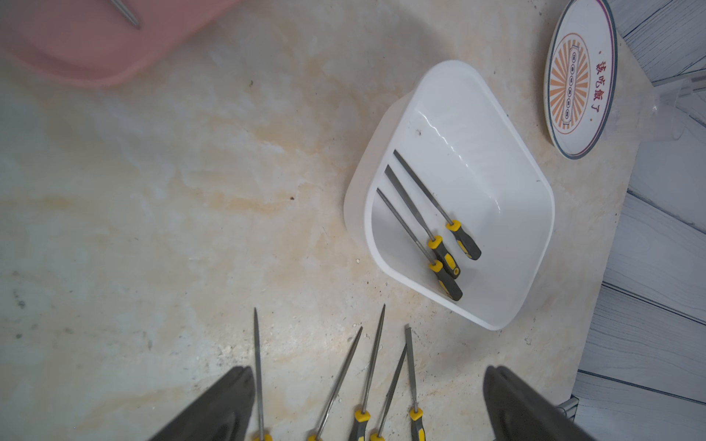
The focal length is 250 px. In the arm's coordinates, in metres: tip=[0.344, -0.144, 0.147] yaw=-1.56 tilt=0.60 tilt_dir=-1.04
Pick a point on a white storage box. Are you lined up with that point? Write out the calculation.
White storage box: at (477, 114)
Going straight down, the gripper lands at: (278, 268)
Gap right in the picture ≈ 0.167 m
Gap up in the picture ≈ 0.121 m
Picture right, in the arm's axes = (cos(yaw), sin(yaw)) = (cos(-1.56), sin(-1.56)) = (0.011, -1.000)
Picture up, in the arm's axes = (-sin(yaw), cos(yaw)) = (1.000, 0.011)
Move = gap right × picture right + gap up × picture up = 0.167 × (0.011, -1.000) + 0.121 × (1.000, 0.011) = (0.123, -0.166) m
New position = tip + move = (0.344, -0.144) + (0.123, -0.166) = (0.467, -0.310) m
Length of the move = √(0.123² + (-0.166)²) = 0.207 m
Lined up (within 0.02 m)? 0.207 ≥ 0.02, so no
